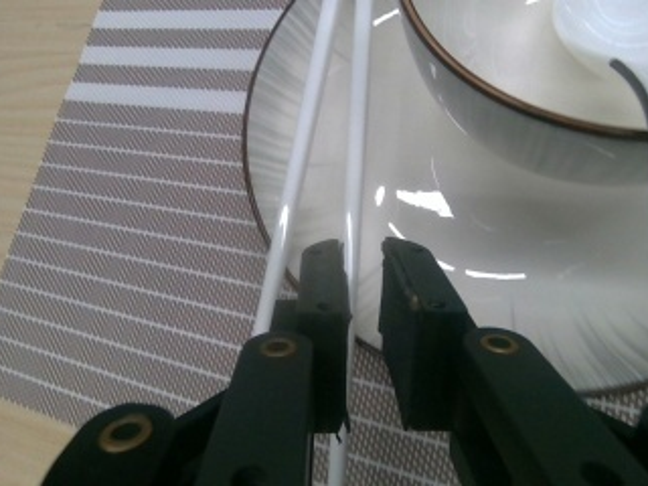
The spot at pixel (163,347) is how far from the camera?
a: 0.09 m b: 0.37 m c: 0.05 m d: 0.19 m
d: 0.19 m
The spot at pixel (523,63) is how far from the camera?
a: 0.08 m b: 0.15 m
b: 0.15 m
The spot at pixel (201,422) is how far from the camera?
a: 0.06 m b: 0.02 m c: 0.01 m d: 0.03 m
a: 0.06 m
